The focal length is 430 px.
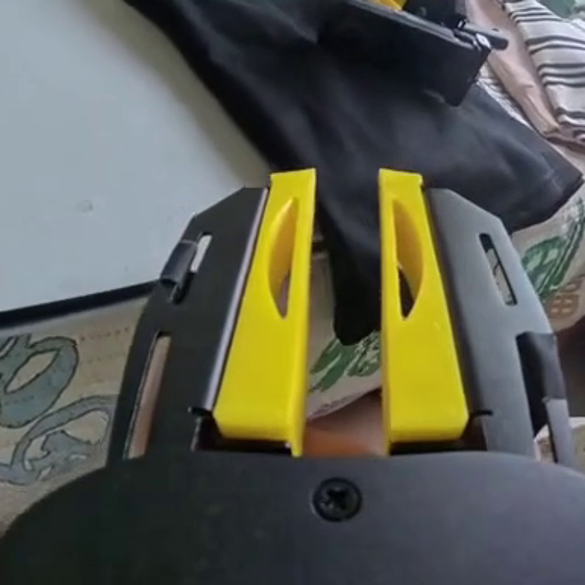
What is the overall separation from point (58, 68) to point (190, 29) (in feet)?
0.413

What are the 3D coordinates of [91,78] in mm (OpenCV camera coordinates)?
(-172, -164, 301)

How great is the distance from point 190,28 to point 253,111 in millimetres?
125

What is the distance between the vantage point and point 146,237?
0.241m

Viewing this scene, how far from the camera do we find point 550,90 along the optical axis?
22.97 inches

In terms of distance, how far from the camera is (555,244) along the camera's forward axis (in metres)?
0.530

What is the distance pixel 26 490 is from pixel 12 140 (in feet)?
0.846

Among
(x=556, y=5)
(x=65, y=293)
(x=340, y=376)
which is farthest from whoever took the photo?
(x=556, y=5)

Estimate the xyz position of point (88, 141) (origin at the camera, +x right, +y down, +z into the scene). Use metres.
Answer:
(-0.143, -0.095, 0.265)

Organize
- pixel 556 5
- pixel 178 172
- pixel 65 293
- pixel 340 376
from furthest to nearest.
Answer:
pixel 556 5 → pixel 340 376 → pixel 178 172 → pixel 65 293

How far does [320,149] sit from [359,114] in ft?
0.212

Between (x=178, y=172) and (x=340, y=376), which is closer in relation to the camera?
(x=178, y=172)

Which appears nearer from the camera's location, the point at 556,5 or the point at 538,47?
the point at 538,47

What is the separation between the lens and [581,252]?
602 millimetres

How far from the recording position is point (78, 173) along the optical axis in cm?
24.9

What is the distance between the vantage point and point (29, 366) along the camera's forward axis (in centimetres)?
24.3

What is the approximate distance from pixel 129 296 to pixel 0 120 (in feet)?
0.548

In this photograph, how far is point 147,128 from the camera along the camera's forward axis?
0.290 meters

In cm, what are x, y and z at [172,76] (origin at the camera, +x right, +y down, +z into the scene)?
(-11.2, -18.3, 33.5)

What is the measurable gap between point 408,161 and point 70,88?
27.8 cm

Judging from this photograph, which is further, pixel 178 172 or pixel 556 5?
pixel 556 5

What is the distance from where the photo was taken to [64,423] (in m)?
0.279

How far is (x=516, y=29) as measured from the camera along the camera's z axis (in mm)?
675
